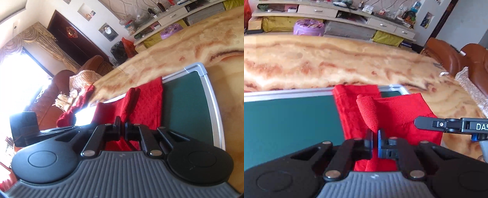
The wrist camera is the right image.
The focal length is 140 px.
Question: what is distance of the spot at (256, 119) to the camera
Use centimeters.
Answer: 17.8

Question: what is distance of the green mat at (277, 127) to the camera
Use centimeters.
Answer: 18.7

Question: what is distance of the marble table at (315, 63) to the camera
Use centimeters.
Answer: 35.1

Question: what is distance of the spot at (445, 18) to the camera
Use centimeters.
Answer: 323.6

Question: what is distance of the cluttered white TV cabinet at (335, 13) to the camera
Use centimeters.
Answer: 144.3

